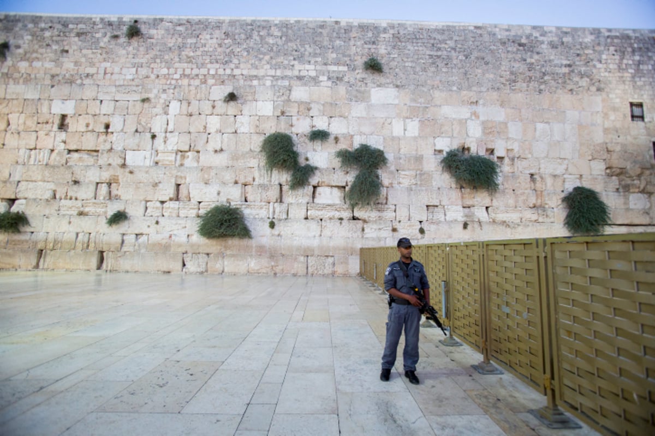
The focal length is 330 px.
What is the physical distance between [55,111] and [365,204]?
11.3m

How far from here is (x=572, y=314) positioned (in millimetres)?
2008

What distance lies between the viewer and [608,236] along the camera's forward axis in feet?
5.66

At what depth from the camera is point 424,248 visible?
4980mm

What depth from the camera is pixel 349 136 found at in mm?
11719

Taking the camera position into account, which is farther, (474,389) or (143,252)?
(143,252)

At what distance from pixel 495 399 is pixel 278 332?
8.17 ft

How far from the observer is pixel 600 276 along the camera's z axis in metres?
1.80

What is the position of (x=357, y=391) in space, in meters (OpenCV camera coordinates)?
(0.22, 1.31, 2.53)

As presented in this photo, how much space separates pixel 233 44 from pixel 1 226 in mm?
9839

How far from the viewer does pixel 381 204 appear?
11344 millimetres

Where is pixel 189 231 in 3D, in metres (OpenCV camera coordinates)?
(-4.60, 0.44, 11.12)

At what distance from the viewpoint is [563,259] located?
2111mm

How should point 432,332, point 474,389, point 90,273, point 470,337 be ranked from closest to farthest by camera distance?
point 474,389, point 470,337, point 432,332, point 90,273

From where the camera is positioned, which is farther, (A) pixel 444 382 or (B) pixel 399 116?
(B) pixel 399 116

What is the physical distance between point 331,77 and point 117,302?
974 centimetres

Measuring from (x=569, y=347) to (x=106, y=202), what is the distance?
12938 millimetres

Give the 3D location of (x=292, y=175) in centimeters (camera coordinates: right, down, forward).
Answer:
(-117, -142, 1124)

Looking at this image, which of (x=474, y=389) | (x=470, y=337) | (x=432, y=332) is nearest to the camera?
(x=474, y=389)

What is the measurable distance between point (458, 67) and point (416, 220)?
5.92m

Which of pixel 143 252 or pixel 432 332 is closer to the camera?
pixel 432 332

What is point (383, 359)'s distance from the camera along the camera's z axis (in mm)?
2779

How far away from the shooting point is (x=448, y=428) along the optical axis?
6.72 ft
